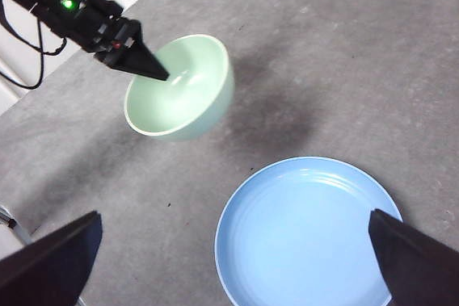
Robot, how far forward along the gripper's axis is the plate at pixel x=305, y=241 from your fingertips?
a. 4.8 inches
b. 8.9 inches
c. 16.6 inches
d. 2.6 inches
b
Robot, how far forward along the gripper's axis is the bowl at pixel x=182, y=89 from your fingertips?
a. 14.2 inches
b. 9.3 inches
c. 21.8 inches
a
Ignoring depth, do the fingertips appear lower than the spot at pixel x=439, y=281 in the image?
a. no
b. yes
a
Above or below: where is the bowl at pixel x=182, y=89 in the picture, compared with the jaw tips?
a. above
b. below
a
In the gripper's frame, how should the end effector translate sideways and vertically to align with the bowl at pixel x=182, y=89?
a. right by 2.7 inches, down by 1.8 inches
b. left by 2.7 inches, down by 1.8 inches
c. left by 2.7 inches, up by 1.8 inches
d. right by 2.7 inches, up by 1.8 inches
b
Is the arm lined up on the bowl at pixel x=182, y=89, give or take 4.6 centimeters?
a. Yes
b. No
b
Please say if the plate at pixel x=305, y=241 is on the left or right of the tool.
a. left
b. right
b
